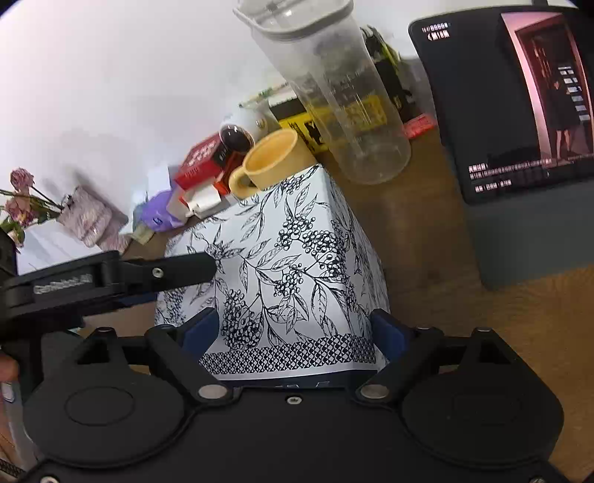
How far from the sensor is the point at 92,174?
56.7 centimetres

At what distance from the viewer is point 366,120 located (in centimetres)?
26.4

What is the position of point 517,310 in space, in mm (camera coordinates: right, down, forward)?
(179, 53, 161)

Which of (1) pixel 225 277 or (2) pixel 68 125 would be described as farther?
(2) pixel 68 125

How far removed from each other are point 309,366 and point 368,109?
0.252 metres

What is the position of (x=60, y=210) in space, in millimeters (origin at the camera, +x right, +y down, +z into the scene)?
(-610, -88, 533)

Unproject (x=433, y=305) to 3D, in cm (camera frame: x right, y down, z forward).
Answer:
(12.0, 5.2, 20.8)

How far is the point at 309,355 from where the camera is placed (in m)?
0.106

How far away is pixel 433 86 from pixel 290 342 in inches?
9.17

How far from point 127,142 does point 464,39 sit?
61.1 centimetres

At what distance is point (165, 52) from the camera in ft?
1.104

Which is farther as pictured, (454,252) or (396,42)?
(396,42)

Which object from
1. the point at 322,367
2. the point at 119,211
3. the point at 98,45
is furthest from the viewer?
the point at 119,211

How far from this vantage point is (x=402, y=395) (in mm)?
55

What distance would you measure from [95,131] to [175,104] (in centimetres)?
22.9

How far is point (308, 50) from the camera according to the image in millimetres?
206

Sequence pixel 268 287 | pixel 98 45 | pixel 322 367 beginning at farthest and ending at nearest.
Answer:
pixel 98 45 > pixel 268 287 > pixel 322 367

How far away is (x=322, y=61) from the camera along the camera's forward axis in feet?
0.711

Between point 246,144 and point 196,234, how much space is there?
27.2 cm

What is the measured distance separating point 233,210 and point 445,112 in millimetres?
199

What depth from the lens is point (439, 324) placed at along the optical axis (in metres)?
0.197

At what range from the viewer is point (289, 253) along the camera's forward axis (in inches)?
5.35

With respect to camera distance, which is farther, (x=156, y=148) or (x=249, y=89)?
(x=156, y=148)
